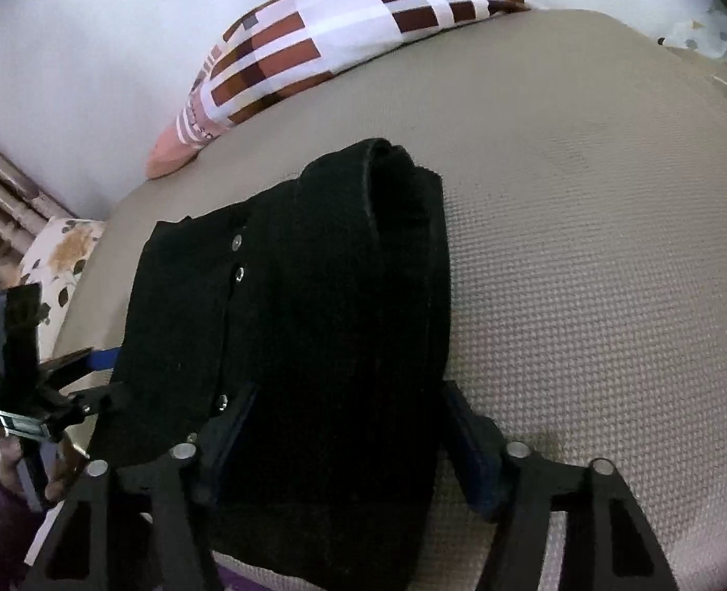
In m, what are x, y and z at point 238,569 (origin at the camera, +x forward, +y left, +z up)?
(0.110, 0.063, -0.141)

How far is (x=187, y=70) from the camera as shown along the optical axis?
0.487 m

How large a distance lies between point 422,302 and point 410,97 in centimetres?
21.7

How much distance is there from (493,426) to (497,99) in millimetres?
228

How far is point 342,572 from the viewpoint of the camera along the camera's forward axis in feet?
0.285

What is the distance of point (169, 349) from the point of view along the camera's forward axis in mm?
169

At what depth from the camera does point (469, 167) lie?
0.175 meters

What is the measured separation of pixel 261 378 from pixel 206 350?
0.052 meters

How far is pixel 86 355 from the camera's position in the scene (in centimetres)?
20.9

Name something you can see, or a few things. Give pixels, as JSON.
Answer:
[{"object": "pants", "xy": [297, 326]}, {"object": "floral cushion", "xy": [59, 259]}]

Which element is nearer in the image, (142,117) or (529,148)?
(529,148)

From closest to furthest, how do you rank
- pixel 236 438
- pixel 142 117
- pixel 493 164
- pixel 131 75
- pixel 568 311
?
1. pixel 236 438
2. pixel 568 311
3. pixel 493 164
4. pixel 131 75
5. pixel 142 117

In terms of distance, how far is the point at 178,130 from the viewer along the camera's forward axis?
16.23 inches

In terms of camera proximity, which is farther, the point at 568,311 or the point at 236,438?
the point at 568,311

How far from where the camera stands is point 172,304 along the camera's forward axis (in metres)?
0.183

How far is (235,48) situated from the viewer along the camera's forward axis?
1.152 ft

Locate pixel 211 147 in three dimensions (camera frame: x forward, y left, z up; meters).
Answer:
(0.428, 0.237, 0.237)
